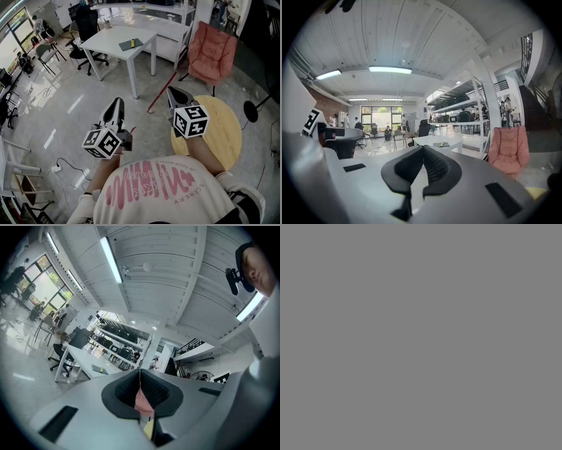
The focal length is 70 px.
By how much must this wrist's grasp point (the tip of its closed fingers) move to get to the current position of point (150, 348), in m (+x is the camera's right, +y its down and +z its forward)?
(0.347, 0.297, 2.016)

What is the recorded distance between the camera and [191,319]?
2007 mm

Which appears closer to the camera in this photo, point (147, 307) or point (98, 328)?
point (98, 328)

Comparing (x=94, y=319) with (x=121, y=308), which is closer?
(x=121, y=308)

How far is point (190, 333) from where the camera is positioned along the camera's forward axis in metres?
2.29

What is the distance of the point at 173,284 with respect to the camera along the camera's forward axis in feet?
4.46

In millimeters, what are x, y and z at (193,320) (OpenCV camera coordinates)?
(1961, -621, 2014)

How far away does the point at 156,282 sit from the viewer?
1.53m

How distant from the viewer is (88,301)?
13.792ft

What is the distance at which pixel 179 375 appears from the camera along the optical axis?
485.9 cm

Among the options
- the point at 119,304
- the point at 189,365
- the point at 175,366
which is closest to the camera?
the point at 119,304

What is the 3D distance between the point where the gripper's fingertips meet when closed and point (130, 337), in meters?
1.89

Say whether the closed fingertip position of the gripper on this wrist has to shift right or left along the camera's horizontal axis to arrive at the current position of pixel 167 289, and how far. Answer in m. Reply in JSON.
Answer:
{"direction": "right", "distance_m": 0.768}

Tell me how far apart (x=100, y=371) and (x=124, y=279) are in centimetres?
262.1

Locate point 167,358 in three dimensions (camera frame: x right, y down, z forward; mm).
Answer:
(1788, 1347, 4094)

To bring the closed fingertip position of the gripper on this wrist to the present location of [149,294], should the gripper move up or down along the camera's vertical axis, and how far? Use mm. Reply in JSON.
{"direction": "up", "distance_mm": 1511}

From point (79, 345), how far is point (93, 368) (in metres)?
1.30

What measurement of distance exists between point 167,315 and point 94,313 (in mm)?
6473

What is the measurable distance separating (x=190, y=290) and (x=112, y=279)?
2.57m

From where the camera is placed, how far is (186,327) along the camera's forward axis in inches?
92.39

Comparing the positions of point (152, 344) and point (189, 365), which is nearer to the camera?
point (152, 344)

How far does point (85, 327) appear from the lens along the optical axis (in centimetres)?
501.0

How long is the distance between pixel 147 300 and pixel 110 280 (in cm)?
166.4

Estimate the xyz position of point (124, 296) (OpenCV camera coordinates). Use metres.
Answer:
(-0.634, -1.620, 2.306)

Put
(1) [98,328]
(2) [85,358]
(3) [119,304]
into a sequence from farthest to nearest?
(3) [119,304], (1) [98,328], (2) [85,358]

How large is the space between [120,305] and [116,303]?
25.0 centimetres

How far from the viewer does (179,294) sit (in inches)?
60.30
